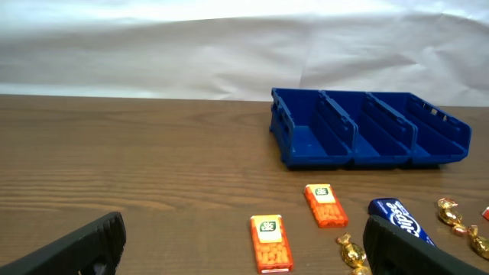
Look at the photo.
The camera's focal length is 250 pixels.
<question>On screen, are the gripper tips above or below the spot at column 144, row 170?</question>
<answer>below</answer>
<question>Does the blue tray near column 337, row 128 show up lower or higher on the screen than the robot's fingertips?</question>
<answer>higher</answer>
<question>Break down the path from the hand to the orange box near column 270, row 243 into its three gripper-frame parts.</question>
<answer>27 mm right, 154 mm down, 125 mm forward</answer>
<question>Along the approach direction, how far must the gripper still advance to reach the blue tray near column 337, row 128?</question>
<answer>312 mm</answer>
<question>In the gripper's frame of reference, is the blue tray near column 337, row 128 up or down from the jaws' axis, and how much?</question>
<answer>95 mm down</answer>
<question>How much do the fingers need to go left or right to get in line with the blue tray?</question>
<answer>142 mm right</answer>
